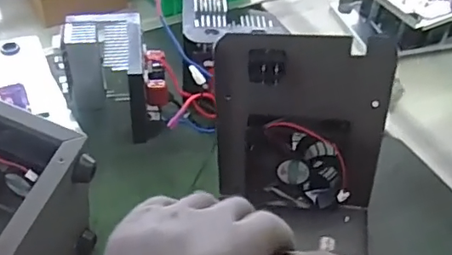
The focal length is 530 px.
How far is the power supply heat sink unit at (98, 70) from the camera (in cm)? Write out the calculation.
Edge pixels: (127, 12), (136, 143)
Real size ~ 15.8 cm
Size in pixels = sqrt((136 - 127)**2 + (143 - 12)**2) = 131 px
Distance from the camera = focal length * real size / size in pixels = 530 * 15.8 / 131 = 63.9 cm
